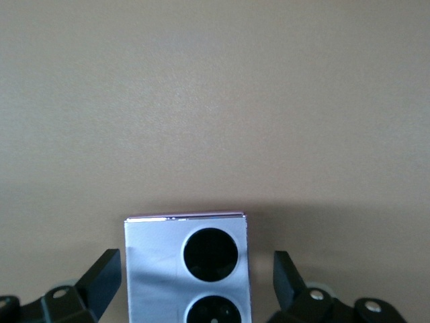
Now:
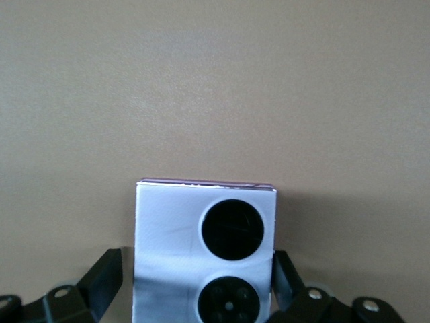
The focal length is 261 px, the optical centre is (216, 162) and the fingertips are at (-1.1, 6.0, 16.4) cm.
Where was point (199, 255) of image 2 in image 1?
[184, 279]
